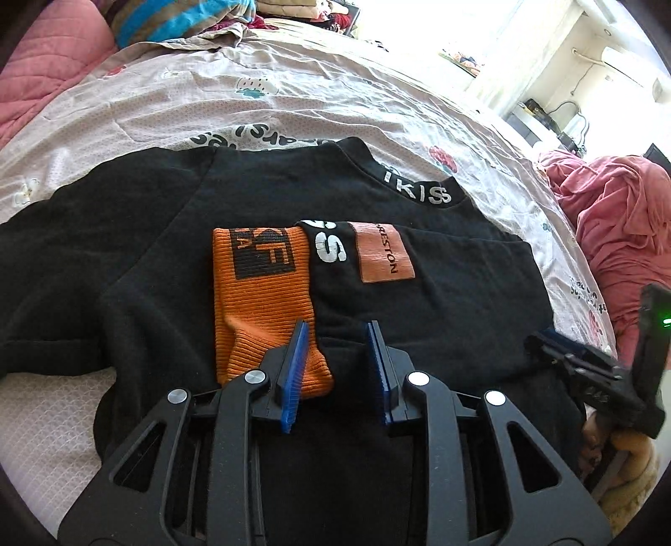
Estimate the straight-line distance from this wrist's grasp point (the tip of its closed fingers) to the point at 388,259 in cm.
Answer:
6.5

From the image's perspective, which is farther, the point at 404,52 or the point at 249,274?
the point at 404,52

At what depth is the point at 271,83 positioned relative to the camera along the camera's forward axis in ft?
0.916

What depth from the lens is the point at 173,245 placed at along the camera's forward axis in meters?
0.117

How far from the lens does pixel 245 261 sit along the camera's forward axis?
12.2cm

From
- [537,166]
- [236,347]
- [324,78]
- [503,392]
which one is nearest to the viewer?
[236,347]

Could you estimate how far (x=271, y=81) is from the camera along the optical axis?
28.0 centimetres

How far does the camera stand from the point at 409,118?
0.396 metres

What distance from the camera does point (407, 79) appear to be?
718 millimetres

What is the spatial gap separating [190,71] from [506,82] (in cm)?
311.8

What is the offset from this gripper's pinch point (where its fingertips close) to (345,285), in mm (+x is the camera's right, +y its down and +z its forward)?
(6, -25, 14)

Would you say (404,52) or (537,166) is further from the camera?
(404,52)

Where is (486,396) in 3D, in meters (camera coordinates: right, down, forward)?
(0.047, 0.040, 0.062)

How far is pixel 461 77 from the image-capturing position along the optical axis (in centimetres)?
195.7

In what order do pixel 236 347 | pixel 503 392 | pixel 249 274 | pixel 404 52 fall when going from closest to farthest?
pixel 236 347 → pixel 249 274 → pixel 503 392 → pixel 404 52

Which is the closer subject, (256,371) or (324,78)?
(256,371)

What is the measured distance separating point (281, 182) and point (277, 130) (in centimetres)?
8.6

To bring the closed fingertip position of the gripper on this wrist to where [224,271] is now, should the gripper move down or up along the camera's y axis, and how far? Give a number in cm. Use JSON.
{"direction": "up", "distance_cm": 3.3}

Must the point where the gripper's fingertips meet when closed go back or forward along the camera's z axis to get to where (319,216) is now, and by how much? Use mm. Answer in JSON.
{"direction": "forward", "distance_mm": 40}

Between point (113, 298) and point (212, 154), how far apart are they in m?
0.134

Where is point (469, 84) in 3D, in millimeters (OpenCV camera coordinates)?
(1465, -1994, 1998)

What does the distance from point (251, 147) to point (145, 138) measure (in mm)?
105

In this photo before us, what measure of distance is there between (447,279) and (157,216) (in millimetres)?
206

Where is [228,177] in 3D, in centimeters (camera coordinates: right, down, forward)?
(-7.2, -6.1, 15.8)

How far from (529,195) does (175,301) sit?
0.658 metres

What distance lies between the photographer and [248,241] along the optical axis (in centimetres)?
12.6

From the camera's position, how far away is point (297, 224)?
145 mm
